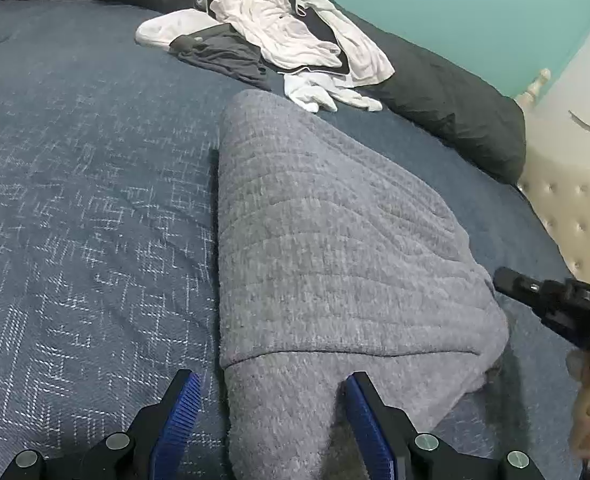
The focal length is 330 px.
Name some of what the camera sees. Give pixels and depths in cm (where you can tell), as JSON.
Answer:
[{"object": "blue bedspread", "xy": [30, 219], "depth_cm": 13.8}, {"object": "grey knitted garment", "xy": [324, 272], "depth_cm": 14.0}, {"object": "cream tufted headboard", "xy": [575, 203]}, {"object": "dark rolled duvet", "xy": [441, 90], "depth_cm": 84.1}]

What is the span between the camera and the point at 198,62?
409 millimetres

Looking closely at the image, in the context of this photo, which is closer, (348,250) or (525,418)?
(348,250)

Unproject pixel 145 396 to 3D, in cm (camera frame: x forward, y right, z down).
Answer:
(11.7, -6.3, 6.5)

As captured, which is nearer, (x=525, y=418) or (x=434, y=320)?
(x=434, y=320)

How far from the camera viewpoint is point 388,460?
0.064 metres

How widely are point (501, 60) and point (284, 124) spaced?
138.3cm

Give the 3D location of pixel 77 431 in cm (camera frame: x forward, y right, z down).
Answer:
(9.1, -8.5, 7.2)

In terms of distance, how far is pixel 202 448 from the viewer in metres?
0.117

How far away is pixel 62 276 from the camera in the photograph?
0.129m

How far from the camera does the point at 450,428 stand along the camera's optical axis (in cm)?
20.0

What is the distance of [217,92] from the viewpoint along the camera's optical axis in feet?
1.191

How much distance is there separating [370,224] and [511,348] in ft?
1.030

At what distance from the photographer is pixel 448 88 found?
33.56 inches

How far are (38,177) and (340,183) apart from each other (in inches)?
7.41

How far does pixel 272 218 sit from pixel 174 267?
2.38 inches

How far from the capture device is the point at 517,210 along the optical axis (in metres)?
0.929

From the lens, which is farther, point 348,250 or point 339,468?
point 348,250
